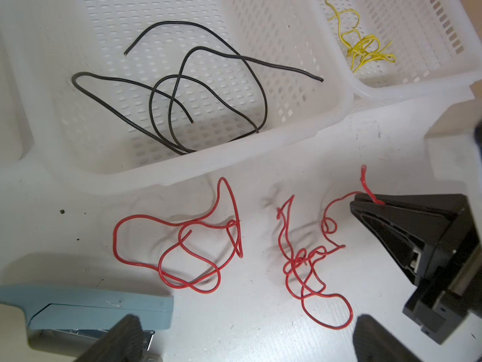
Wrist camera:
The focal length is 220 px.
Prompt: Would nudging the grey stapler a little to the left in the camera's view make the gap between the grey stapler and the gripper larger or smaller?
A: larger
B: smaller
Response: A

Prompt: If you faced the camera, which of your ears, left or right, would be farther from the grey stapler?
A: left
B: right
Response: A

